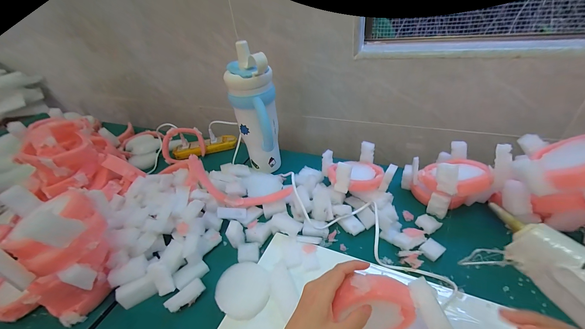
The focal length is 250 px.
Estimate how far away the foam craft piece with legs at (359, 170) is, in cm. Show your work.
Endpoints: (322, 167), (397, 167)
True span ≈ 15.6 cm
Span in the image = 397 − 322 = 75 px
Distance from the camera = focal length × true span / span in the image = 250 × 15.6 / 75 = 52.0 cm
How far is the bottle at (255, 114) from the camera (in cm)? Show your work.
Endpoints: (242, 40), (264, 172)
True span ≈ 29.2 cm
Span in the image = √((264 − 242)² + (172 − 40)²) = 134 px
Distance from the camera = focal length × true span / span in the image = 250 × 29.2 / 134 = 54.5 cm
